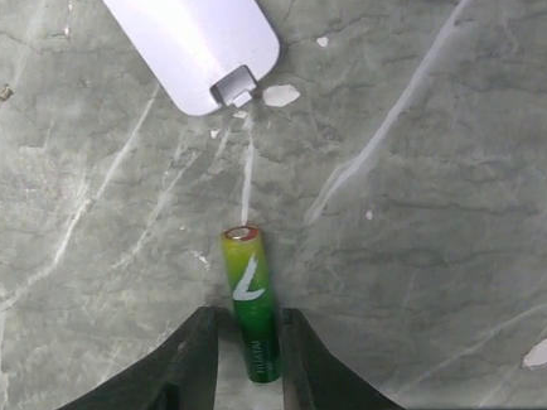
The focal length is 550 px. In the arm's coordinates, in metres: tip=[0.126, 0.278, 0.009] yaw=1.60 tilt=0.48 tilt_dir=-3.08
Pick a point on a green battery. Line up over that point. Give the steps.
Green battery: at (241, 240)
Spot straight below the gripper: (247, 315)
Gap right in the image ≈ 0.000 m
Gap up in the image ≈ 0.024 m
Image right, in the arm's axes = (cos(yaw), sin(yaw)) = (cos(1.60), sin(1.60)) = (-0.029, 1.000)
Image up, in the arm's axes = (-sin(yaw), cos(yaw)) = (-1.000, -0.029)
Move = gap right × image right + gap up × image up = 0.000 × (-0.029, 1.000) + 0.024 × (-1.000, -0.029) = (-0.024, -0.001) m
Target = tip + move = (0.126, 0.278) + (-0.024, -0.001) = (0.102, 0.277) m
Distance to move = √((-0.024)² + (-0.001)²) = 0.024 m
Lined up before moving (within 0.02 m)? 0.024 ≥ 0.02, so no
